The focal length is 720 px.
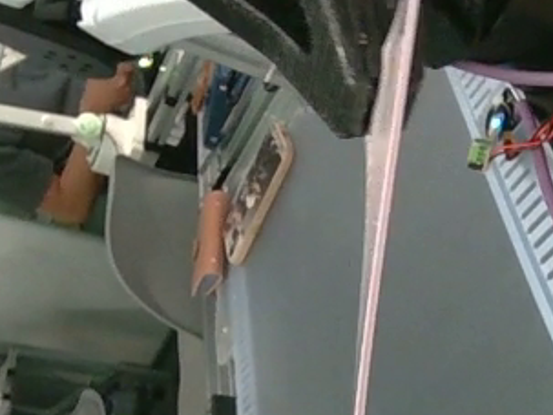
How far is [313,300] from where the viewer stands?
613 mm

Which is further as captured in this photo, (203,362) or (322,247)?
(203,362)

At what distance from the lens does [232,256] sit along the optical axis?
0.785 meters

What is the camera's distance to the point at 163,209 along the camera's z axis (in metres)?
1.026

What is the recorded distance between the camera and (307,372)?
0.587 metres

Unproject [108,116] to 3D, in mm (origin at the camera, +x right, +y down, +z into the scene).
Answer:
(-328, -177, 1469)

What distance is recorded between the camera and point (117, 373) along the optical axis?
368.1cm

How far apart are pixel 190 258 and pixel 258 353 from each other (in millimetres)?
315

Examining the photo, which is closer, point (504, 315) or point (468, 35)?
point (468, 35)

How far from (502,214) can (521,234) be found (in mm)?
22

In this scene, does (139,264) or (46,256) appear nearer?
(139,264)

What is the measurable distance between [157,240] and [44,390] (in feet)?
9.609

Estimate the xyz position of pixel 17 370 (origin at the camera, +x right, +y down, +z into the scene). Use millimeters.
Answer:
(-1248, 791, 3543)

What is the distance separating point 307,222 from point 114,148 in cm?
83.6

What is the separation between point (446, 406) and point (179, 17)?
278 millimetres

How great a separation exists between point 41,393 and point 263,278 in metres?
3.207

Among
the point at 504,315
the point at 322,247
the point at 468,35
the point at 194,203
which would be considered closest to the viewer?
the point at 468,35

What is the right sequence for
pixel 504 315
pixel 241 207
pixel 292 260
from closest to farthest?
1. pixel 504 315
2. pixel 292 260
3. pixel 241 207

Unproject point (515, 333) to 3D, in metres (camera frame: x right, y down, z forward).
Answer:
(0.129, 0.068, 0.375)

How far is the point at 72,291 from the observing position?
3565 millimetres

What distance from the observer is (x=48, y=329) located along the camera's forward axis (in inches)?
141.39

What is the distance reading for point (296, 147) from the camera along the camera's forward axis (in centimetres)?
73.2

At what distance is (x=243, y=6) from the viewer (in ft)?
0.469
